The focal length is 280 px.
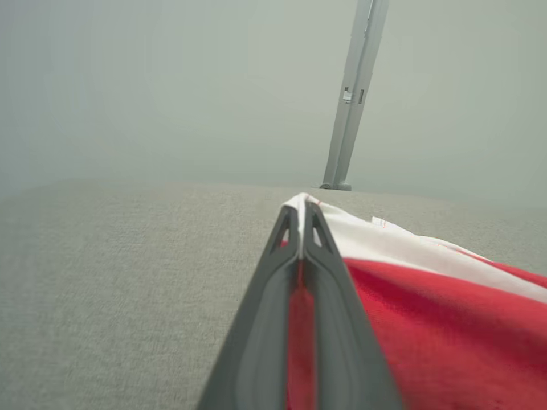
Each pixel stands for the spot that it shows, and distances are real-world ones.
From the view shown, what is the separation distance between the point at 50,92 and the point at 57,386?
70.2 cm

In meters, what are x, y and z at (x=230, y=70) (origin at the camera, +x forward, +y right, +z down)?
(0.634, -0.098, -0.310)

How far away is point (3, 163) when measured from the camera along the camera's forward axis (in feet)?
2.388

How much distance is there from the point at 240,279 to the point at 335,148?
562mm

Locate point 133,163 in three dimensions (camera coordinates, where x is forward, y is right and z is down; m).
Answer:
(0.739, -0.361, -0.110)

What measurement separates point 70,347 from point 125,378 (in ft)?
0.170

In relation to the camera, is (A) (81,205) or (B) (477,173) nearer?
(A) (81,205)

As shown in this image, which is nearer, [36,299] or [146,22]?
[36,299]

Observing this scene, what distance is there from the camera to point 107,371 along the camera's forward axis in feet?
0.644

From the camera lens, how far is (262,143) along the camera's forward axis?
725 mm

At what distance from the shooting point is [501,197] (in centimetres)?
85.3

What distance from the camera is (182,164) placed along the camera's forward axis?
2.449 ft

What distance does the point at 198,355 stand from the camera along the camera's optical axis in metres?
0.210

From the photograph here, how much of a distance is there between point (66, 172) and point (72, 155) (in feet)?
0.169

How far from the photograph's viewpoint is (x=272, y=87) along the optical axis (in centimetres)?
65.6

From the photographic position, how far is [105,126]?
0.690 meters

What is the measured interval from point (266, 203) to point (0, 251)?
29.4 cm

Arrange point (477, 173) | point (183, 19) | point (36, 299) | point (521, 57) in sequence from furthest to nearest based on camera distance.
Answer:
point (477, 173)
point (521, 57)
point (183, 19)
point (36, 299)

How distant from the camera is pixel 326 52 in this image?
2.027ft

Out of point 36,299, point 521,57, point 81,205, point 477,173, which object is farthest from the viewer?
point 477,173

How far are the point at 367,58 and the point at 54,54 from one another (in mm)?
701

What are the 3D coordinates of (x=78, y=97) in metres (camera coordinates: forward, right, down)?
(0.653, -0.452, -0.250)

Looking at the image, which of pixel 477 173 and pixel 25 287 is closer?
pixel 25 287
